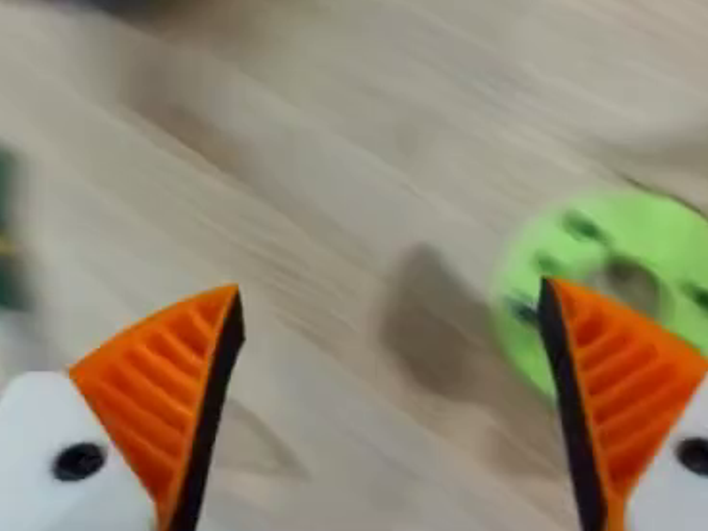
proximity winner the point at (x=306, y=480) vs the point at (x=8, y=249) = The point at (x=306, y=480).
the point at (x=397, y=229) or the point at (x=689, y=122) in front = The point at (x=689, y=122).
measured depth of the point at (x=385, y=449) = 0.324 m.
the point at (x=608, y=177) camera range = 0.279 m.
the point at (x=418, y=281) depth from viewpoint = 0.313 m.
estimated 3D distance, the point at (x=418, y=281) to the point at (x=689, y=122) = 0.126 m.
